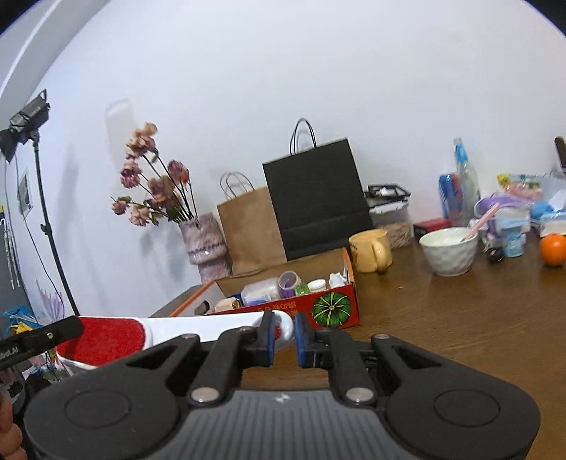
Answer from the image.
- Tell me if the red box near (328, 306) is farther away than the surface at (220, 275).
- no
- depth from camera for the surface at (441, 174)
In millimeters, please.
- Approximately 676 mm.
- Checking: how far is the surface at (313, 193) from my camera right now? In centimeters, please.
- The camera is 69.1 cm from the surface at (313, 193).
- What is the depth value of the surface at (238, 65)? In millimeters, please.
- Looks like 726 mm.
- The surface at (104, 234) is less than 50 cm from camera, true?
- no
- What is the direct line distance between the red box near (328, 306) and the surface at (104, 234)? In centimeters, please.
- ~120.3 cm
